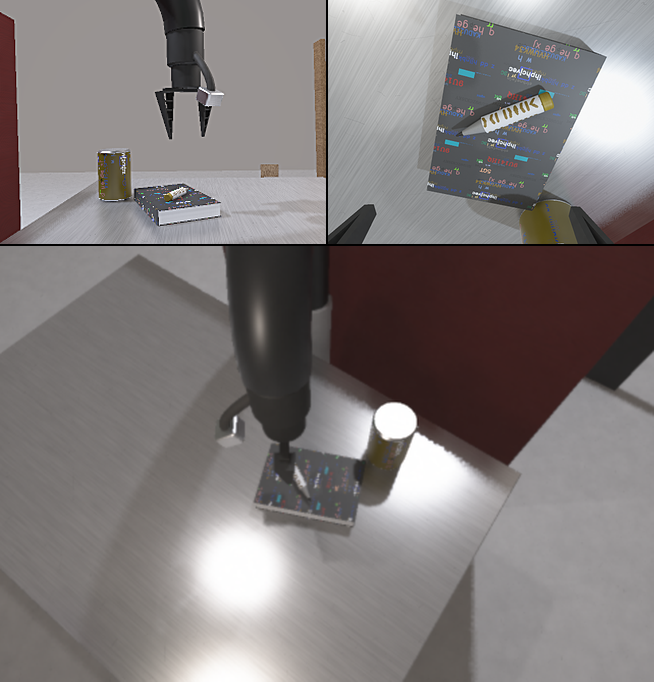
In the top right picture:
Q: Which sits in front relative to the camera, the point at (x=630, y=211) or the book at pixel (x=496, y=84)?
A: the book at pixel (x=496, y=84)
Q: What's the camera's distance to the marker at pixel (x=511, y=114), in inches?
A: ~6.9 in
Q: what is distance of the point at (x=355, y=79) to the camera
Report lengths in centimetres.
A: ~20.2 cm
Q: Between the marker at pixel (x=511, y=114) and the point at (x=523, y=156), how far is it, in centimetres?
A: ~5.4 cm
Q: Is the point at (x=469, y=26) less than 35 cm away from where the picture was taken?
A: yes
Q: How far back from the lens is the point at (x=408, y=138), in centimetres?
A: ~23.0 cm
